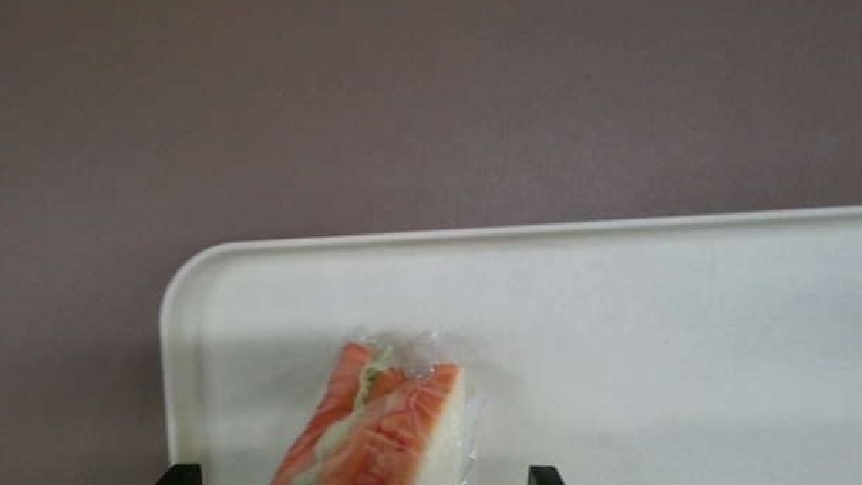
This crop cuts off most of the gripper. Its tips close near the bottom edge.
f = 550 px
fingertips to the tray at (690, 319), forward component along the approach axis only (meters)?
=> 0.075 m
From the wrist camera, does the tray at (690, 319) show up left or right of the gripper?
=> Right
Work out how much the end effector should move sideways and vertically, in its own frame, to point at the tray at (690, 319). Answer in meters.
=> Right 0.131 m, up 0.031 m
